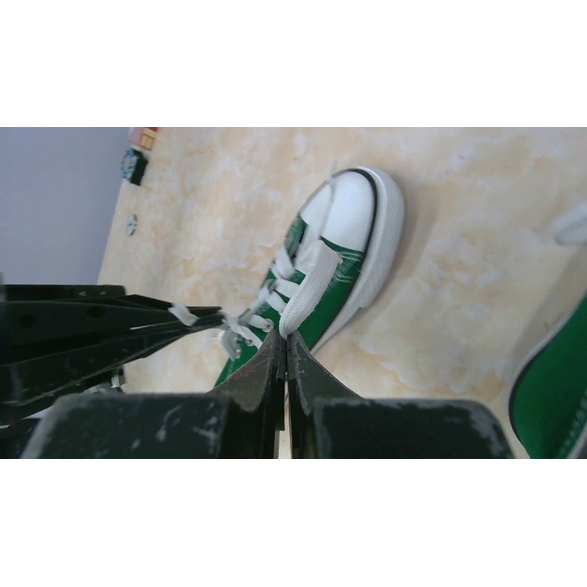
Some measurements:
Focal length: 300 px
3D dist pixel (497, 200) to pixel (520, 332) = 8 cm
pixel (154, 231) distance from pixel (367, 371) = 41 cm
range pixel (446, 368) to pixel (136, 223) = 53 cm
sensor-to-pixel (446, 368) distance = 19 cm
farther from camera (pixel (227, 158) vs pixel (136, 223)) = Pixel (136, 223)
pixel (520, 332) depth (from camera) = 17 cm
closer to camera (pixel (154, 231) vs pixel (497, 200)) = Pixel (497, 200)
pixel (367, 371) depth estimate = 23 cm
